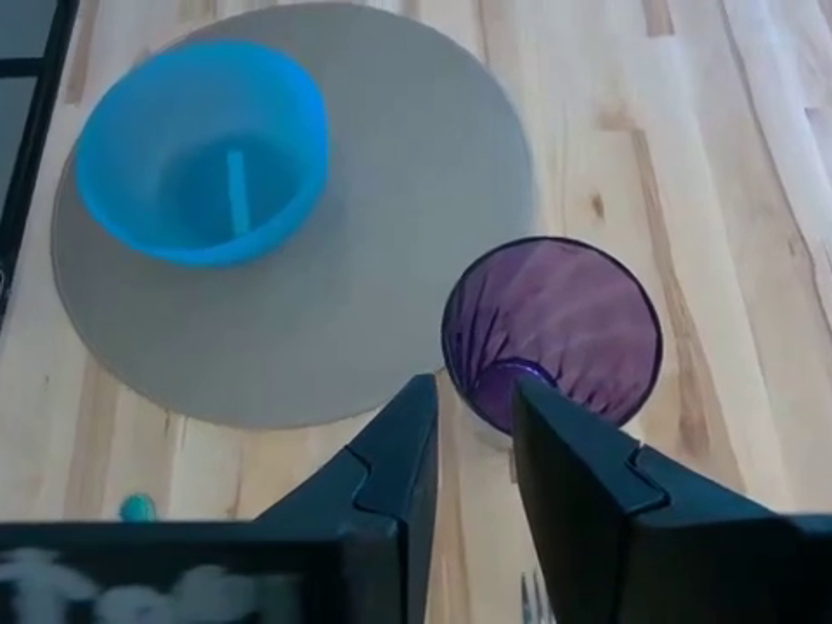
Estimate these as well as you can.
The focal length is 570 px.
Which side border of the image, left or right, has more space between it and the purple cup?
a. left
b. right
a
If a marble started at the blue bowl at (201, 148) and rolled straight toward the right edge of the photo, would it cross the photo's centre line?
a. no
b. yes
b
